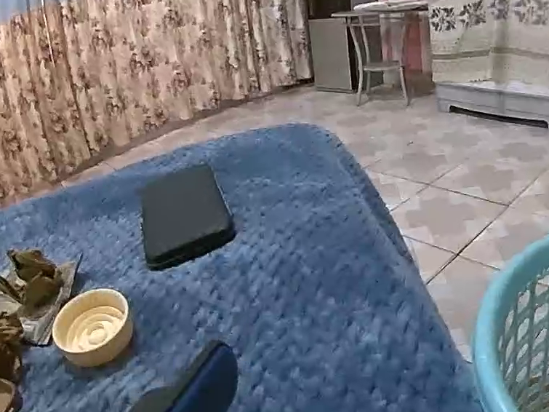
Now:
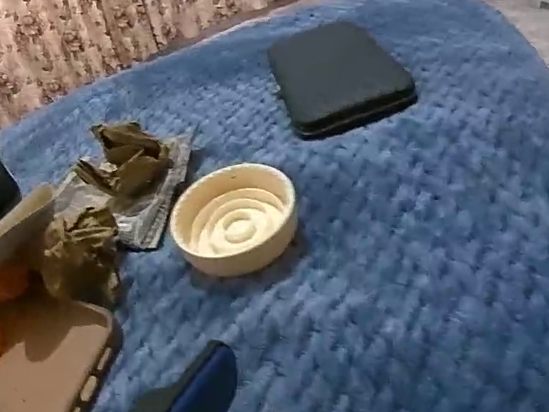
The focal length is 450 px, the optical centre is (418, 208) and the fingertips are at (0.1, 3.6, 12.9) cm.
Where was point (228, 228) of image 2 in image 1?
[91, 334]
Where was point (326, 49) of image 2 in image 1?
[179, 192]
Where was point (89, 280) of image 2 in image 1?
[1, 362]
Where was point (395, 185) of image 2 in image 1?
[197, 307]
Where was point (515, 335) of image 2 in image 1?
out of view
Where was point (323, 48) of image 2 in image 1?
[178, 191]
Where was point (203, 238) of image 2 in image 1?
[75, 340]
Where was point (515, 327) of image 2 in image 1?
[240, 408]
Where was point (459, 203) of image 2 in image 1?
[234, 321]
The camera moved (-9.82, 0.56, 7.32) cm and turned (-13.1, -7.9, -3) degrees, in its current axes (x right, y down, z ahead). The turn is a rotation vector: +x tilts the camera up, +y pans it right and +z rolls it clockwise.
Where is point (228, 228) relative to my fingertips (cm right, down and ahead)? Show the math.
Same point in image 1: (91, 334)
Lens distortion: too large to triangulate
Depth ≈ 19.7 cm
Right of the camera ≈ -8.9 cm
Down from the camera ≈ 0.9 cm
From the fingertips = (right, down, depth) - fingertips = (-8.9, 0.9, 19.7) - (0.1, 3.6, 12.9) = (-9.0, -2.7, 6.8) cm
Between the fingers? no
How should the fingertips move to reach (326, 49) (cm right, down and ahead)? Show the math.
Same point in image 1: (179, 192)
Lens distortion: too large to triangulate
Depth ≈ 32.6 cm
Right of the camera ≈ -7.1 cm
Down from the camera ≈ -12.3 cm
From the fingertips = (right, down, depth) - fingertips = (-7.1, -12.3, 32.6) - (0.1, 3.6, 12.9) = (-7.2, -15.9, 19.7) cm
Between the fingers? no
